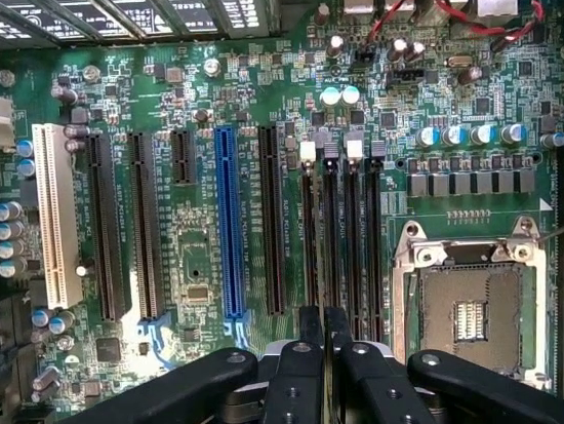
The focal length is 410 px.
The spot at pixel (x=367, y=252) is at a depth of 195 mm.
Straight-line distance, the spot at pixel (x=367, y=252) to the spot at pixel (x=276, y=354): 94 mm.
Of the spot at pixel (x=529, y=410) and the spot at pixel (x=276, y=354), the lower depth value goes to the spot at pixel (x=529, y=410).
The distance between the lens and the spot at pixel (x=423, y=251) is 192 mm.
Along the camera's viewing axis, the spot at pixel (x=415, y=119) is 192 mm out.
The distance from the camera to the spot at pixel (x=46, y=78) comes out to 196 mm.
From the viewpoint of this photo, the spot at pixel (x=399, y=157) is 194 mm away.
